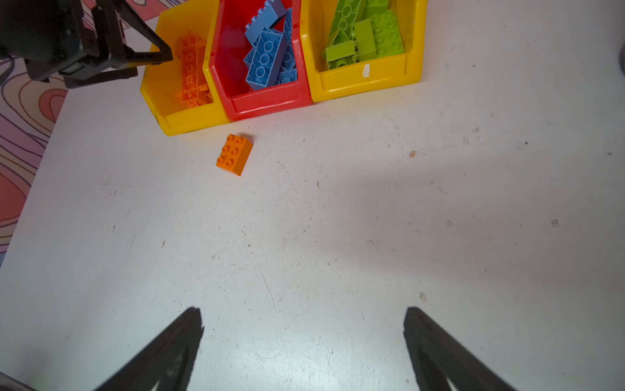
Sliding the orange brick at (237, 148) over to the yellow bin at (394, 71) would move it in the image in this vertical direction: up.
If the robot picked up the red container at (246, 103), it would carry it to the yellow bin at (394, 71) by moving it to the right in the frame.
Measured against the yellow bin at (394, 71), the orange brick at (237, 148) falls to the left in the image.
